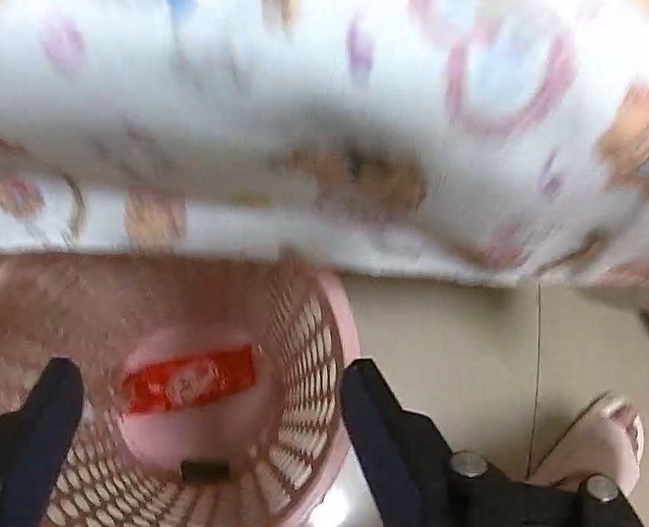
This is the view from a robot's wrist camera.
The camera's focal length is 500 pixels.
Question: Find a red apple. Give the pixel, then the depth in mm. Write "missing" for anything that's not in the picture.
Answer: missing

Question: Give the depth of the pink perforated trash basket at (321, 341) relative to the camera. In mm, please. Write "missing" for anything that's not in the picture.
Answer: 307 millimeters

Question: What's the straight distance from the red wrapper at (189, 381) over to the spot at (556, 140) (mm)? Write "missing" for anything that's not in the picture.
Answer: 426 millimeters

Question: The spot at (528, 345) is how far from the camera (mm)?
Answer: 503 millimeters

